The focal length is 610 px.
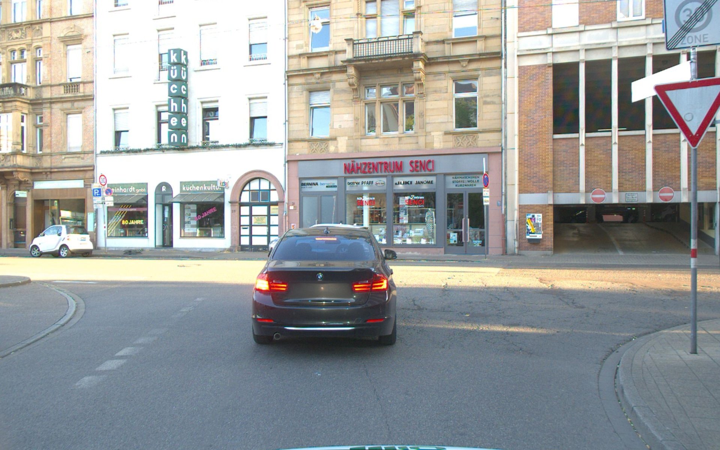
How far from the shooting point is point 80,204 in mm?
38791

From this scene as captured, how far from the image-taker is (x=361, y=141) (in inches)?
1147

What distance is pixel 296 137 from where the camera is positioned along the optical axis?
1190 inches

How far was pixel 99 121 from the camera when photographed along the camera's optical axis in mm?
33961

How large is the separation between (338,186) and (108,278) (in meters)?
14.3

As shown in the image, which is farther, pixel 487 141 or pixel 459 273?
pixel 487 141

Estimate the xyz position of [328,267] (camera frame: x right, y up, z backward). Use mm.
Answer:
(-423, -497, -6797)

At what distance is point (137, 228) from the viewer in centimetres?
3551

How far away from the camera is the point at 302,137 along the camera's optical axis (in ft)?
98.8

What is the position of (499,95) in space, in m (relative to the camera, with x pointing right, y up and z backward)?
(5.99, 5.37, -27.13)

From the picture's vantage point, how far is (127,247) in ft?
109

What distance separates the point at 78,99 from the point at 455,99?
2137 cm

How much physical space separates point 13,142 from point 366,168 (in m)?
20.9

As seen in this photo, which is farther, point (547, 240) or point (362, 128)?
point (362, 128)

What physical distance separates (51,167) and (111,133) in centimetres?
446

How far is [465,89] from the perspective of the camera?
30405 mm

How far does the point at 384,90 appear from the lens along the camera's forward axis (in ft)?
101

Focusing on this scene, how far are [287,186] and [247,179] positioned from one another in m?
2.30

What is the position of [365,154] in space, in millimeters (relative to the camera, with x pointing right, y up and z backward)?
(-16, 3037, -28905)

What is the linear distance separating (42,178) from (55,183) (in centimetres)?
109

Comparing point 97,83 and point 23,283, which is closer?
point 23,283

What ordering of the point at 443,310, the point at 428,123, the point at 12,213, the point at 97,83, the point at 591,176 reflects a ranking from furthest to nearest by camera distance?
the point at 12,213 → the point at 97,83 → the point at 428,123 → the point at 591,176 → the point at 443,310

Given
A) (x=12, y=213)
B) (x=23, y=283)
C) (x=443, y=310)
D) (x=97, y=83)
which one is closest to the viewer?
(x=443, y=310)
